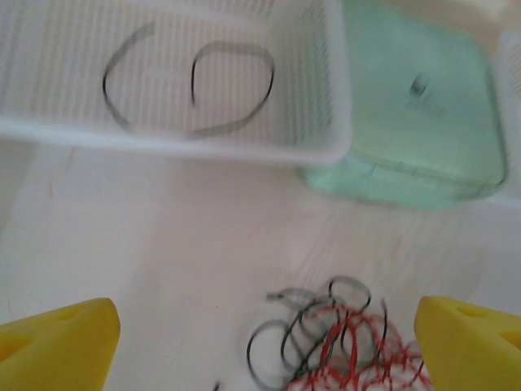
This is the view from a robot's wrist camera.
Given that the mint-green case near x=427, y=148 won't move, must the white basket near x=59, y=44 go left or right to reach it? right
Judging by the image, which way, down or up, should the white basket near x=59, y=44 go to reach the mint-green case near x=427, y=148? down
